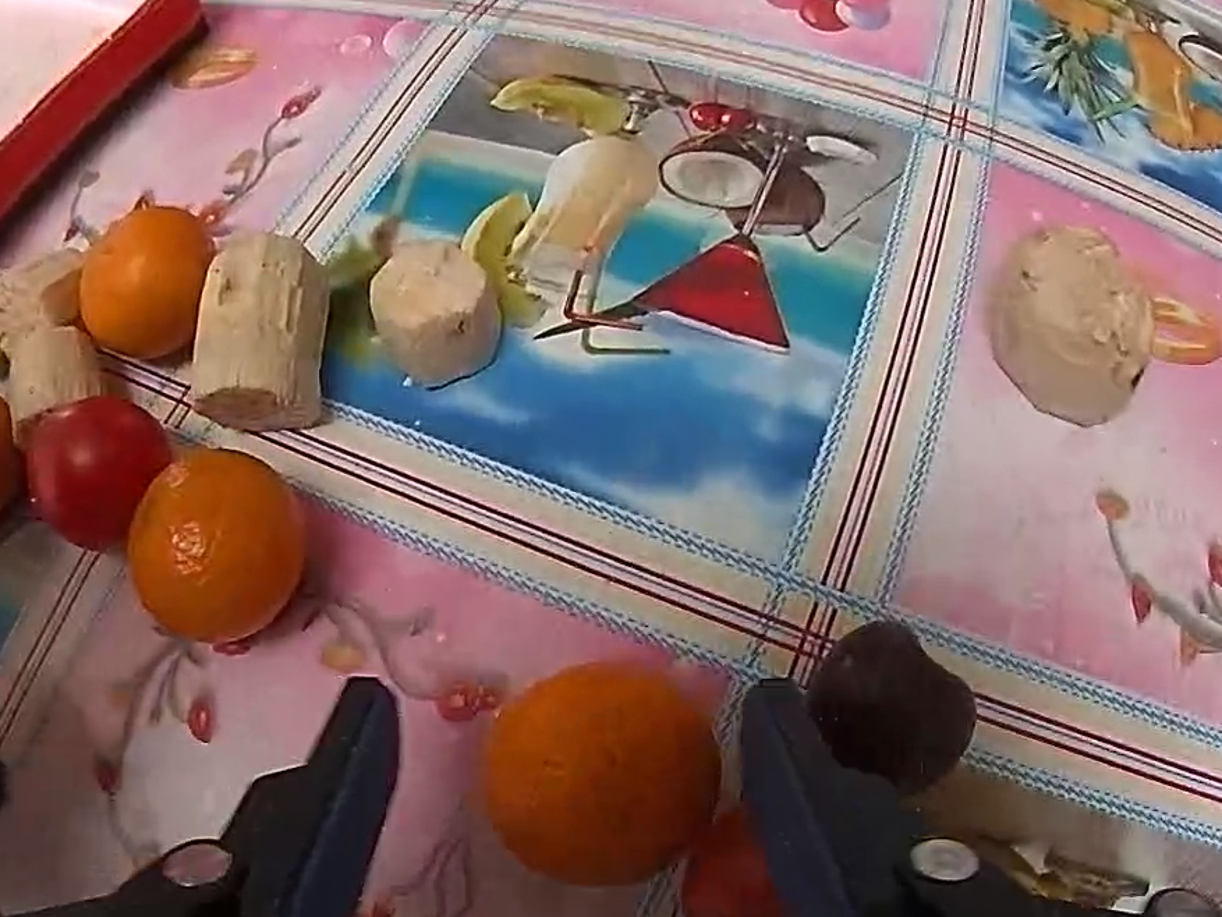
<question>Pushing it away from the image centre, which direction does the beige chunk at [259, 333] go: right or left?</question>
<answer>left</answer>
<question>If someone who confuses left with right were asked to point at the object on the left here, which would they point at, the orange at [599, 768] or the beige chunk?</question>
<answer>the orange</answer>
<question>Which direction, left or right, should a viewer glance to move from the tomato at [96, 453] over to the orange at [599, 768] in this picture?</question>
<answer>right</answer>
